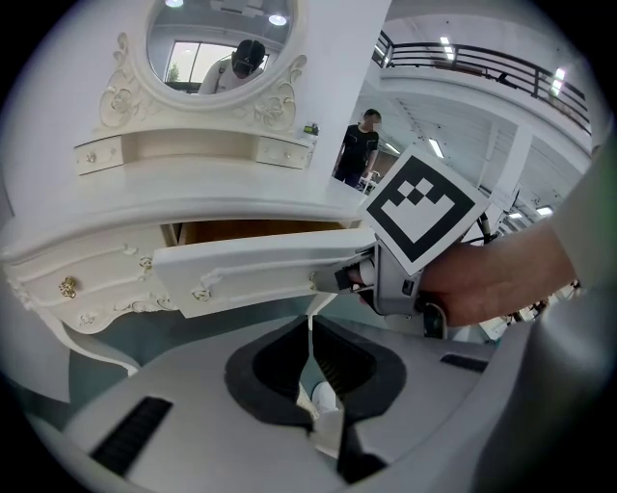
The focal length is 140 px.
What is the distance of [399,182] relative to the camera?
83 millimetres

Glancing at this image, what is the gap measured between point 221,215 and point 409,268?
19.5cm

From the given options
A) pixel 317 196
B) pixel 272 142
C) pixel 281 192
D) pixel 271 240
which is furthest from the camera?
pixel 272 142

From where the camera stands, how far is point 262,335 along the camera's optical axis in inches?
2.71

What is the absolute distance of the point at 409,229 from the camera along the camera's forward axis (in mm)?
80

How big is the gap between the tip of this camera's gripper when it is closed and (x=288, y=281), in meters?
0.091

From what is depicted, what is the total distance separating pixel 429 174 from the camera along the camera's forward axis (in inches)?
2.73

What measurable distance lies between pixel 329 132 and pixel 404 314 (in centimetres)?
71.4

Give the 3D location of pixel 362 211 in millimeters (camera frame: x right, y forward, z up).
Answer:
(41, 105, 27)

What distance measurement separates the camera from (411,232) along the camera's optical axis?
0.258 feet

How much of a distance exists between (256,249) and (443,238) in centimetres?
14.8

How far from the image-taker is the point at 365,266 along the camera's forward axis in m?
0.123

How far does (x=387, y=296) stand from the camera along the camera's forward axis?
3.77 inches

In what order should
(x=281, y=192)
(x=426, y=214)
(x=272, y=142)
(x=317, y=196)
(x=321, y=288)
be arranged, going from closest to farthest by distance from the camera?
1. (x=426, y=214)
2. (x=321, y=288)
3. (x=281, y=192)
4. (x=317, y=196)
5. (x=272, y=142)

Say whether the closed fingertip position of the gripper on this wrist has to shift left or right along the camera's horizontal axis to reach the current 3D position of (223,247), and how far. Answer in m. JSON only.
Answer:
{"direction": "left", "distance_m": 0.087}

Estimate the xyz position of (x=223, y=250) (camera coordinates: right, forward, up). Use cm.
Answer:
(-7.8, 12.2, -0.3)

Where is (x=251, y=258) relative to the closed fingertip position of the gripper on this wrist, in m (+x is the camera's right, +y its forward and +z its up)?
(-0.066, 0.031, 0.042)

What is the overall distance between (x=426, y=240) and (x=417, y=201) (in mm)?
24

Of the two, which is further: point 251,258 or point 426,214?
point 251,258

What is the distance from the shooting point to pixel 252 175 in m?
0.266

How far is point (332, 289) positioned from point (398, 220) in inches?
4.06

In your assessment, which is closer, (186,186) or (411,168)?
(411,168)

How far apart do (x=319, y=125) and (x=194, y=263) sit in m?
0.661

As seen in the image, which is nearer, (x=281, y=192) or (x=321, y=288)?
(x=321, y=288)

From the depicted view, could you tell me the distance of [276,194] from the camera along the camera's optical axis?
207 millimetres

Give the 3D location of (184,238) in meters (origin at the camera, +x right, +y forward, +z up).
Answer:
(-0.167, 0.162, 0.012)

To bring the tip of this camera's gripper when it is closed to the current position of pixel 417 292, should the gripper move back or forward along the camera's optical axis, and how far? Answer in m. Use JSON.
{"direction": "back", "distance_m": 0.032}
